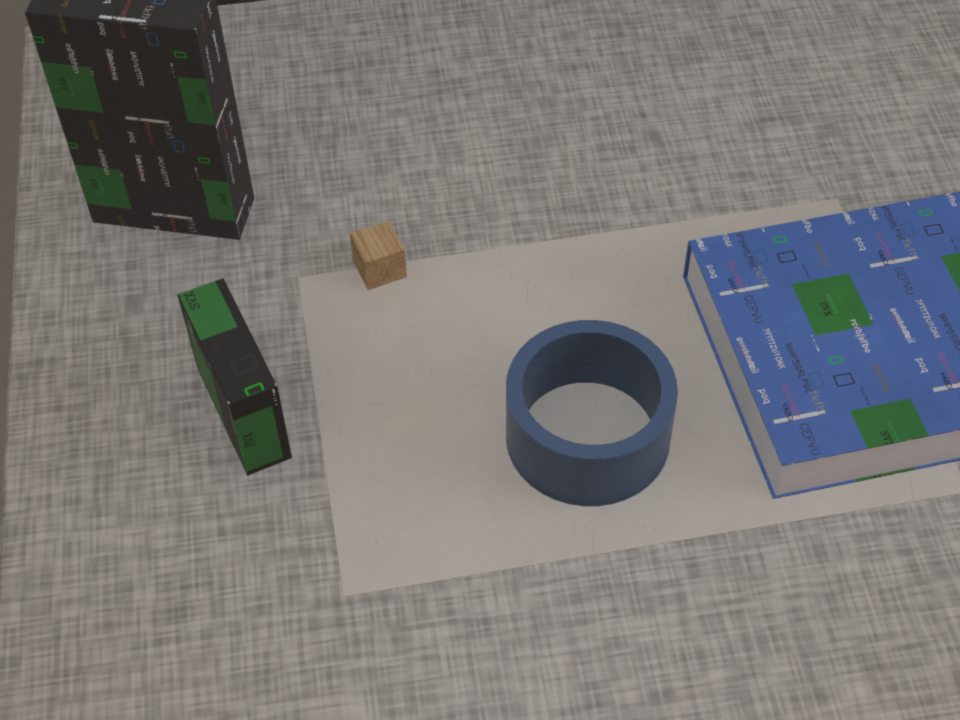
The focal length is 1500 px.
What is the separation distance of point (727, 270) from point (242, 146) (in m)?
0.307

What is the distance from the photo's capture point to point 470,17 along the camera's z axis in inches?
42.38

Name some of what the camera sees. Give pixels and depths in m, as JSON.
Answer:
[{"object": "cube", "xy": [378, 255], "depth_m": 0.906}]

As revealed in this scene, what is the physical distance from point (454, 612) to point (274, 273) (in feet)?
0.860

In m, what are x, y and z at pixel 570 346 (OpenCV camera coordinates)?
(0.051, -0.008, 0.849)

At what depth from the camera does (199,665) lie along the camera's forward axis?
77.4 cm

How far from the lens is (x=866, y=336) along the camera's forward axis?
2.800ft

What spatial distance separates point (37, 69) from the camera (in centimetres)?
104.9

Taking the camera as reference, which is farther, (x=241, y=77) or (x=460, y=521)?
(x=241, y=77)

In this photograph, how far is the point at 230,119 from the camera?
897 mm

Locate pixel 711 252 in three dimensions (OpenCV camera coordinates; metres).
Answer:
(0.138, -0.064, 0.893)

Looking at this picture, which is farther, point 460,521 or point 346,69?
point 346,69

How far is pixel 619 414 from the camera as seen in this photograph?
0.865 metres

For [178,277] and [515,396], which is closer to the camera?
[515,396]

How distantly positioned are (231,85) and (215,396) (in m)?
0.190

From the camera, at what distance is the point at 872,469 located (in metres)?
0.831

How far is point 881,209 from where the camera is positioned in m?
0.912

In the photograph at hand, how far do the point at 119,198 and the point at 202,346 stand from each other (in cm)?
17.4
